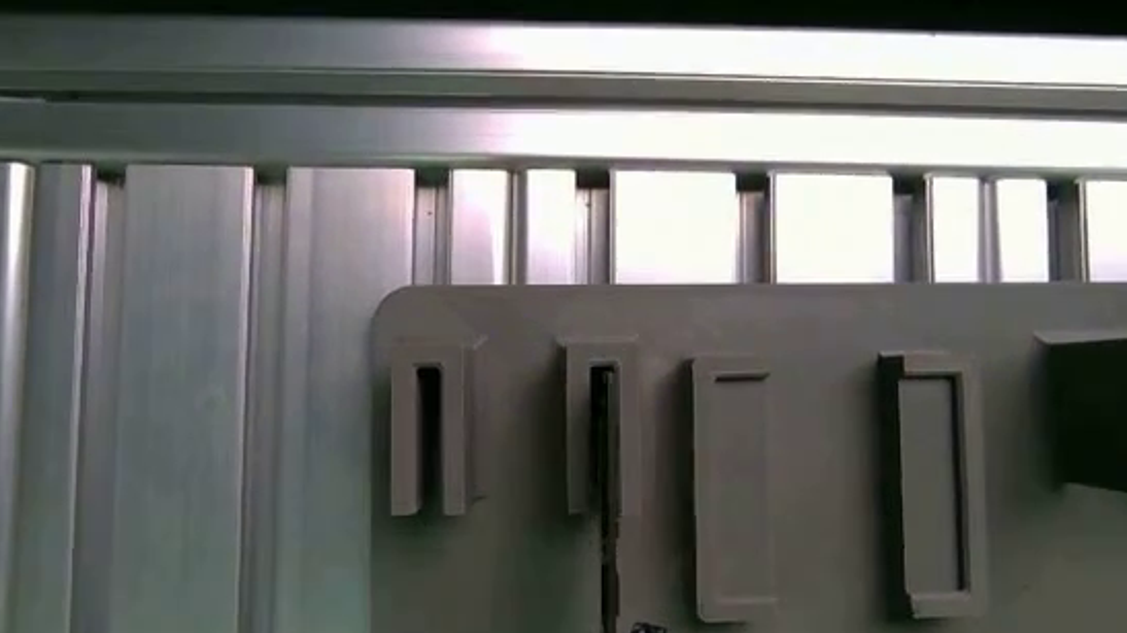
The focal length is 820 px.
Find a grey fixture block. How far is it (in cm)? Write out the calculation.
Location: (934, 462)
Endpoints: (929, 354), (939, 617)
Apparent size = sqrt((939 - 929)**2 + (617 - 354)**2) = 263 px
Actual size ~ 5.8 cm
Depth = focal length * actual size / apparent size = 820 * 5.8 / 263 = 18.1 cm
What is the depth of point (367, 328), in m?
0.196
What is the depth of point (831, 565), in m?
0.191
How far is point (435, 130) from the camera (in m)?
0.200
